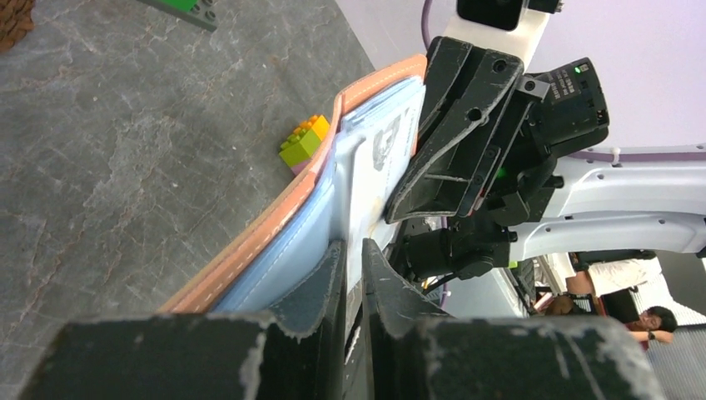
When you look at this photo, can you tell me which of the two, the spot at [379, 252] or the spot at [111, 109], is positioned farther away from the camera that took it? the spot at [111, 109]
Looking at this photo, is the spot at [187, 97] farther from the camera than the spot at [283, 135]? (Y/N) N
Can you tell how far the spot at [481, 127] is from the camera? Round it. 0.22 m
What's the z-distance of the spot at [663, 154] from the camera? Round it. 0.33 m
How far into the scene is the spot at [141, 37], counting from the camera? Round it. 0.28 m
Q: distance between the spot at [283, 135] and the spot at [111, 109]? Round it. 0.17 m
